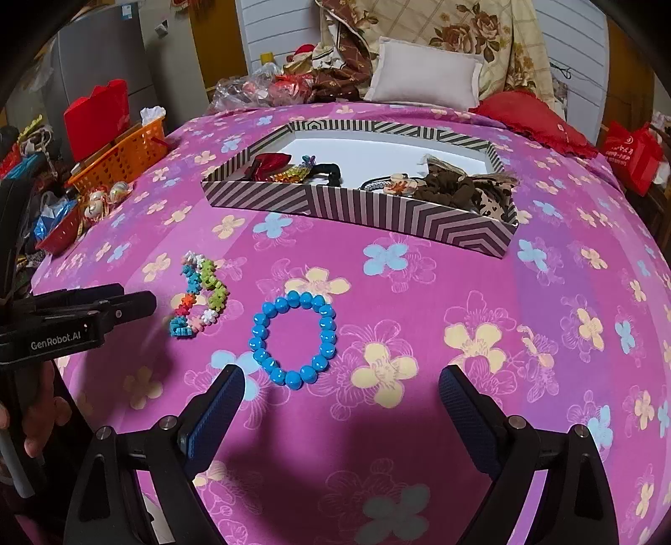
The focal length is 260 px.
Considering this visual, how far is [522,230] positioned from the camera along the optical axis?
213 millimetres

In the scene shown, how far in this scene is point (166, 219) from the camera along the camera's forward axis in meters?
0.286

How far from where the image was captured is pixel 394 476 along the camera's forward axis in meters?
0.108

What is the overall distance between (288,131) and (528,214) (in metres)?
0.386

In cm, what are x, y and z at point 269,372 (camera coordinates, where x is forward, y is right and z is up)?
(14.5, -4.0, -4.4)

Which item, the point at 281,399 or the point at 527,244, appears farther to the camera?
the point at 527,244

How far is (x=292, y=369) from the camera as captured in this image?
15.1 centimetres

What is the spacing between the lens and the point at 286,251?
0.704 feet

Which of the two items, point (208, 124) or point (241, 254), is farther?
point (208, 124)

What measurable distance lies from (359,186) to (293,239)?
0.349 ft

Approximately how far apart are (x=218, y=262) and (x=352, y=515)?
21.9cm

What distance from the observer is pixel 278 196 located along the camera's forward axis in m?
0.231

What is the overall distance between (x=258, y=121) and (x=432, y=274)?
0.614 meters

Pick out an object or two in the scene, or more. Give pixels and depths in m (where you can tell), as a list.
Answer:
- orange basket (122,157)
- striped shallow box (369,211): 0.209 m
- red bag (97,117)
- blue bead bracelet (293,338)
- multicoloured flower-bead bracelet (200,295)

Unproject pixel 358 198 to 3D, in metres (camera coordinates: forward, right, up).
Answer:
(0.201, 0.017, 0.081)

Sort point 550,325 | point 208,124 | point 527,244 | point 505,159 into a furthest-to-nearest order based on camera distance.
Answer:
point 208,124 > point 505,159 > point 527,244 > point 550,325

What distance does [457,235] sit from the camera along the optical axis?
0.630 feet

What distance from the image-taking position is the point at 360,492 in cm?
10.5
